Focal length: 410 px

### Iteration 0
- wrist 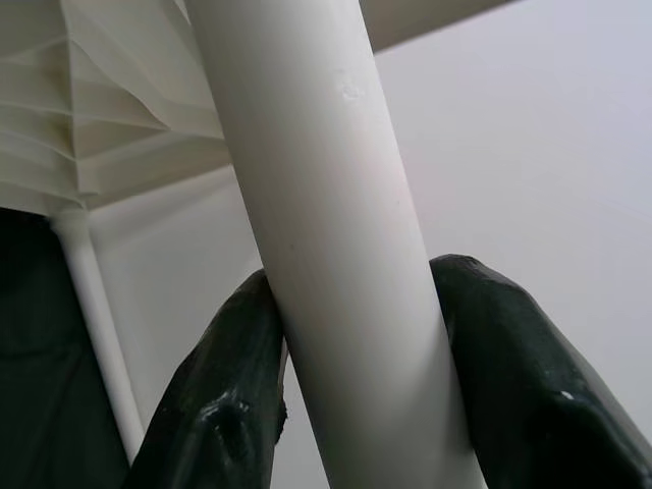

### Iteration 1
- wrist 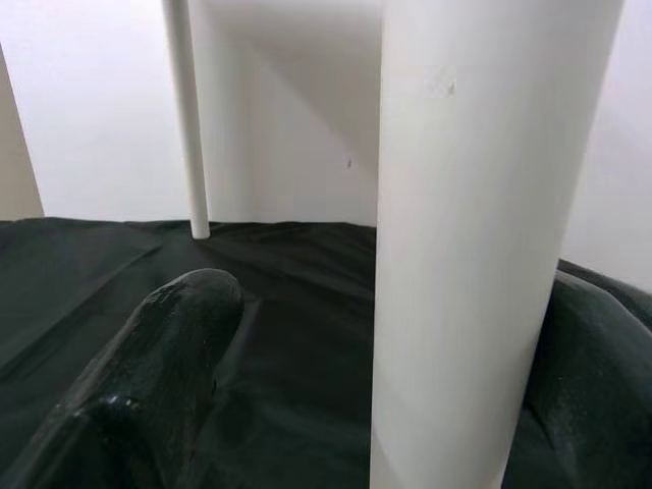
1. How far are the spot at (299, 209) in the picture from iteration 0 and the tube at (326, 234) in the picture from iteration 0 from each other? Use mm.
7 millimeters
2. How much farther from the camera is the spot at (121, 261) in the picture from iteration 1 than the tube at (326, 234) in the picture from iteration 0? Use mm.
421 millimeters
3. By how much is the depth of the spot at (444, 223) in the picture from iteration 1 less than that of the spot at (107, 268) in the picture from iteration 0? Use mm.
486 millimeters
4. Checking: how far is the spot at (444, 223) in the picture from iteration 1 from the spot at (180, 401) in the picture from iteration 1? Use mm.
50 millimeters
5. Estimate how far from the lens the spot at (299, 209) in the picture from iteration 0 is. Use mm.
73 millimeters
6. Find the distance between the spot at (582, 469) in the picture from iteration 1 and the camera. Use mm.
63 millimeters
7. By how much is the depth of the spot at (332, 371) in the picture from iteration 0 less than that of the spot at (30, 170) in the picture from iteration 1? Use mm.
480 millimeters
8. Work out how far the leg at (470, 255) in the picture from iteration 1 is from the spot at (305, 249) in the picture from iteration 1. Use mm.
492 millimeters
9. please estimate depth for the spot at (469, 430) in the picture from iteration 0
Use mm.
72 millimeters
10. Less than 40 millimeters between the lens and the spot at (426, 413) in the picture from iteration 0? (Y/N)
N
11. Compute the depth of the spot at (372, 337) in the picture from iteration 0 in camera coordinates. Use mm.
71 millimeters
